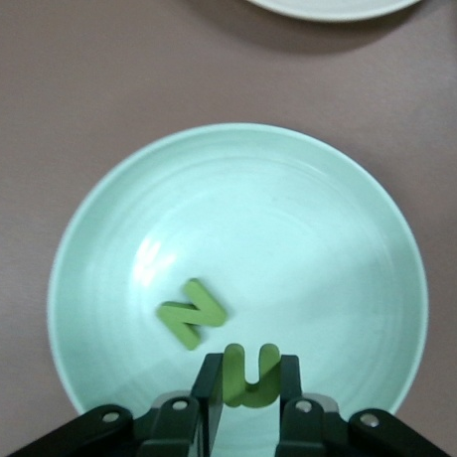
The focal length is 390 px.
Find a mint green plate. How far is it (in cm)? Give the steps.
Pixel: (257, 211)
Edges: (53, 267), (424, 272)
Apparent span = sqrt((424 - 53)**2 + (272 - 267)**2) = 371 px
Physical span ~ 19.1 cm
Distance = focal length * physical span / apparent span = 390 * 19.1 / 371 = 20.1 cm
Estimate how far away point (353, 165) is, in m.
0.198
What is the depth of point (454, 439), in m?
0.242
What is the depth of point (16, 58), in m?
0.211
